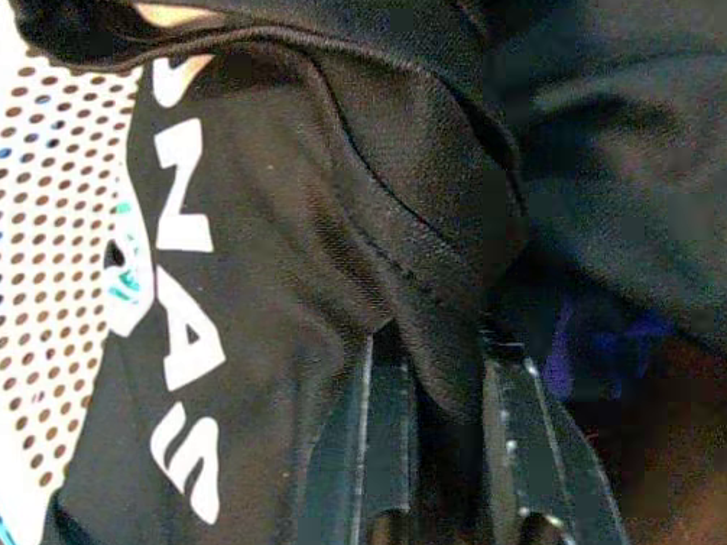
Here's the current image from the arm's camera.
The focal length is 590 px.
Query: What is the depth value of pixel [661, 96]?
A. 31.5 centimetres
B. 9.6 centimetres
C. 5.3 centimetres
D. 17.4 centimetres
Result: B
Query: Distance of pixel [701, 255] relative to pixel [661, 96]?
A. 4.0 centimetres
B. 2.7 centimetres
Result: B
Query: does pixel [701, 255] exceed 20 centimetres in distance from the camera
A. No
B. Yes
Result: A
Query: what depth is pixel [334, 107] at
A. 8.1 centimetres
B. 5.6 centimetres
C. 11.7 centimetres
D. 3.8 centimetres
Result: A
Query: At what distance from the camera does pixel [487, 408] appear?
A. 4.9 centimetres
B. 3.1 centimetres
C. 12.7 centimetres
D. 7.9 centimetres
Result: D
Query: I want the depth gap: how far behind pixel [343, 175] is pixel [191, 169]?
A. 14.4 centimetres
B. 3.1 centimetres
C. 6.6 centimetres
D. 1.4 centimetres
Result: C
